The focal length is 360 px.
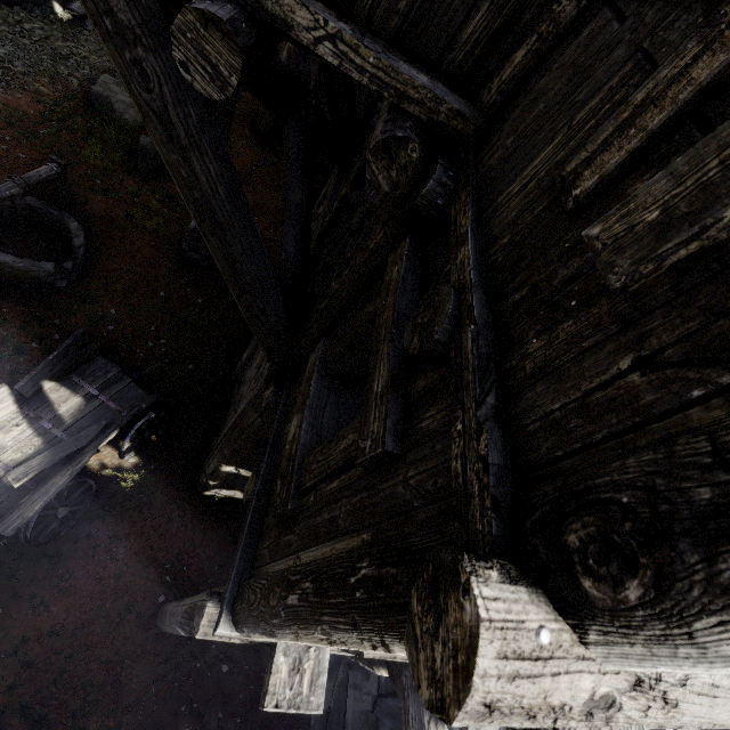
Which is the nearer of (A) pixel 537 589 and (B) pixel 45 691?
(A) pixel 537 589

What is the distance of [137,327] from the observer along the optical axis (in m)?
8.70

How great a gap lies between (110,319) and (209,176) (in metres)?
7.72

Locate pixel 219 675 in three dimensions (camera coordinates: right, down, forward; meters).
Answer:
(-2.59, 5.55, 6.51)

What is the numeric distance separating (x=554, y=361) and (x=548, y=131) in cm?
102

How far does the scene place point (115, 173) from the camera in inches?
397

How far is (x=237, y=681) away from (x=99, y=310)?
815 centimetres

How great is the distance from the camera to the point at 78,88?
10.6 meters

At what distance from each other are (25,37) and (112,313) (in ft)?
30.3

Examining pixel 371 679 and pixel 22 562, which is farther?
pixel 22 562

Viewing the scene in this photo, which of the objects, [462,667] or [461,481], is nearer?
[462,667]

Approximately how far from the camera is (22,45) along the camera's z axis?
1034cm

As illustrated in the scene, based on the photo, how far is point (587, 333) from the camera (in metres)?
0.96

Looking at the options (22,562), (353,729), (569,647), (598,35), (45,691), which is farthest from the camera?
(22,562)

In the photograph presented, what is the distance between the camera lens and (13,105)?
9.48 meters

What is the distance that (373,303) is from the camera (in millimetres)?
2461

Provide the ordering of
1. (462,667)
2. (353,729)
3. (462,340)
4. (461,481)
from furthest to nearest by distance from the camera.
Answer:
(353,729) > (462,340) > (461,481) > (462,667)

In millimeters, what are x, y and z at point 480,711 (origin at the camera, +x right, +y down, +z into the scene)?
(212, 633, 667)

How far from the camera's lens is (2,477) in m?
5.82

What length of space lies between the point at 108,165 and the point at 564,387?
42.4ft

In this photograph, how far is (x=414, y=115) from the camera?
6.50 ft

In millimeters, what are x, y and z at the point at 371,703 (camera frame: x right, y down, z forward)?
(94, 5053, 5453)

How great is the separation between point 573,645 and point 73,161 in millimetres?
13402
